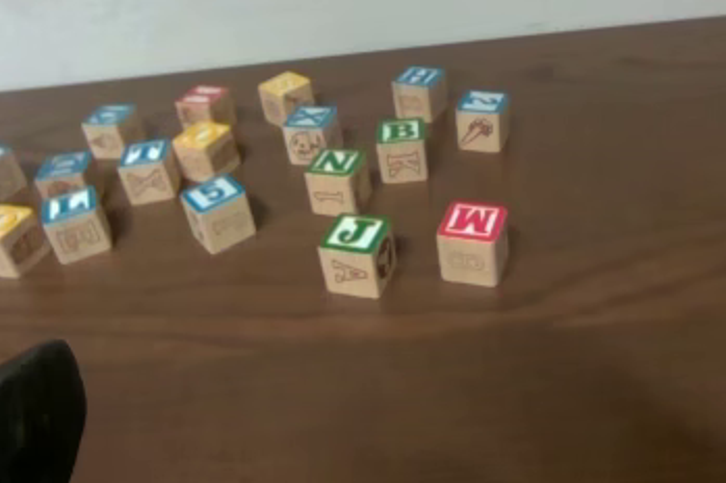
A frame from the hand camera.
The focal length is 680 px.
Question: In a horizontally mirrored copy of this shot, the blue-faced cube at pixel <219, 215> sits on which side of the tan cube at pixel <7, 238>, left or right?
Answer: left

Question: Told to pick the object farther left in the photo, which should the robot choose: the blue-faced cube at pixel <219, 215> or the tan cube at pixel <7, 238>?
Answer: the tan cube

